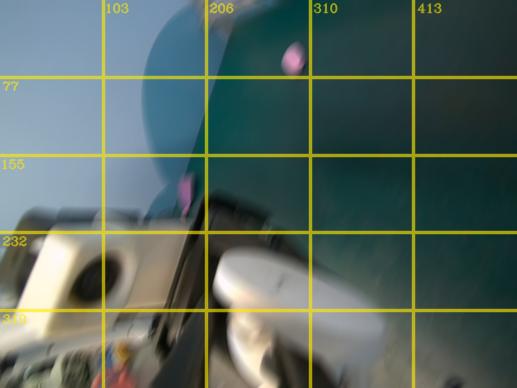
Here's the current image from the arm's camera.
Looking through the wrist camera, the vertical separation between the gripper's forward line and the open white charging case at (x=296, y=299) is 27 mm up.
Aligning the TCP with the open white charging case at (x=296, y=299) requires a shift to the right.
